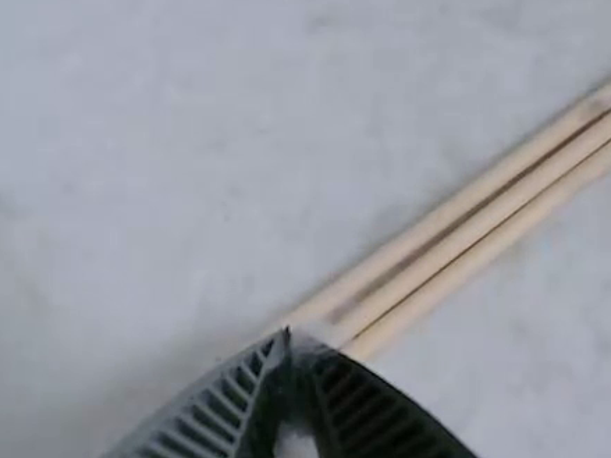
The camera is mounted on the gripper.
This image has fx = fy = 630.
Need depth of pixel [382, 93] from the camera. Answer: roughly 0.165 meters
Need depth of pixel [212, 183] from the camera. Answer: roughly 0.163 meters
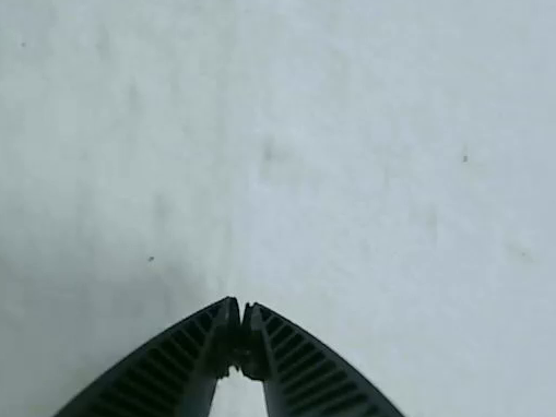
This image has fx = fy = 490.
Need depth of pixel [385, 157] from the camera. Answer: roughly 0.186 meters
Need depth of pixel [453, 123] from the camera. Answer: roughly 0.202 meters
